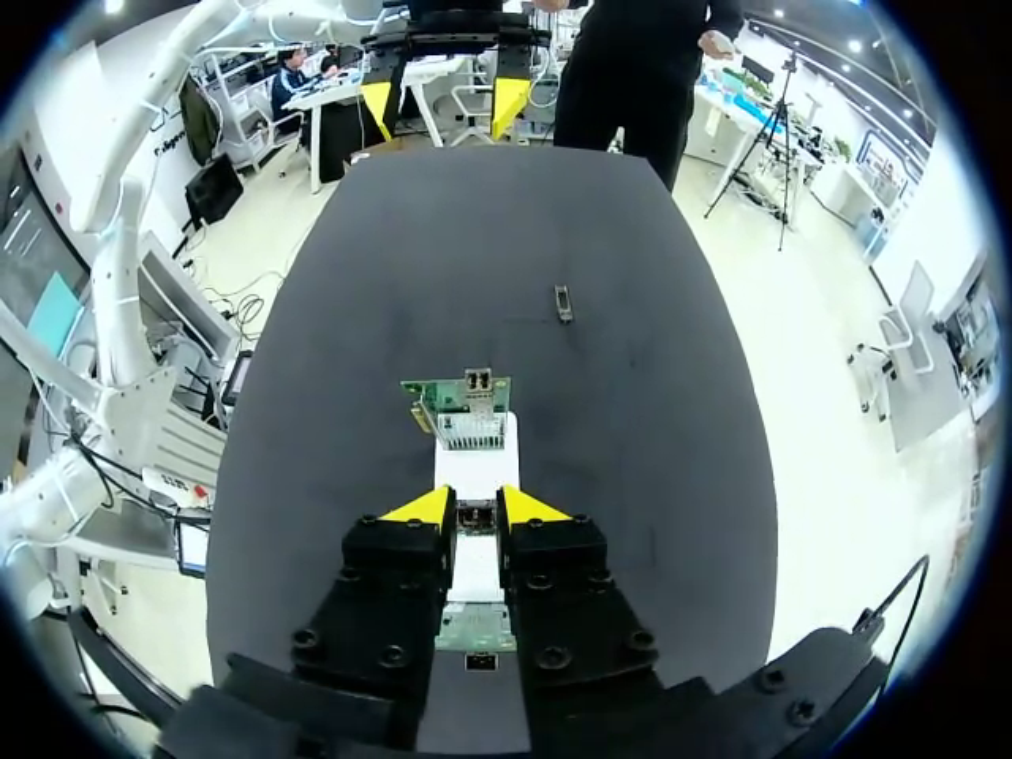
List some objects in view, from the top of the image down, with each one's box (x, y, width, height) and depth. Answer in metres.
1. white office chair: [248, 77, 60, 100], 1.824 m
2. white office chair: [451, 84, 44, 63], 1.956 m
3. green circuit board: [400, 368, 111, 83], 0.229 m

